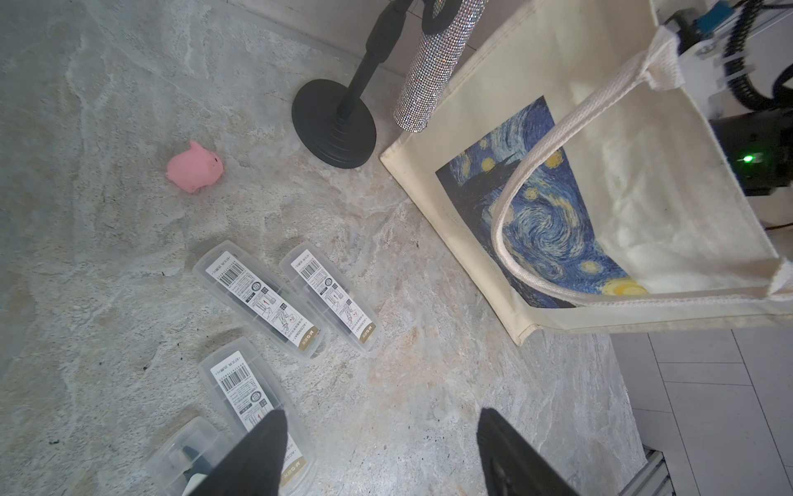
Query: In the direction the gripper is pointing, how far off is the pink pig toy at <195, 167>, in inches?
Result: 7.6 in
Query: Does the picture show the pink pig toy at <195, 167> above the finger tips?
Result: Yep
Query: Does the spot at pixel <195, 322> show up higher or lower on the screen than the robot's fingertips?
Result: Higher
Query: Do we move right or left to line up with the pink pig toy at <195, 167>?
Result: Left
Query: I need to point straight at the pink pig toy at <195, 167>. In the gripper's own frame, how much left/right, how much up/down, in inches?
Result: 6.6 in left; 1.8 in up
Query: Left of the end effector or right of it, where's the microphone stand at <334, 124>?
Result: Left
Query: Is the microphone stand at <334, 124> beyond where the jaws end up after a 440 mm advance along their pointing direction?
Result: Nope
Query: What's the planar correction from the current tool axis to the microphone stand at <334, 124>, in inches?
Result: 2.5 in left; 2.9 in up
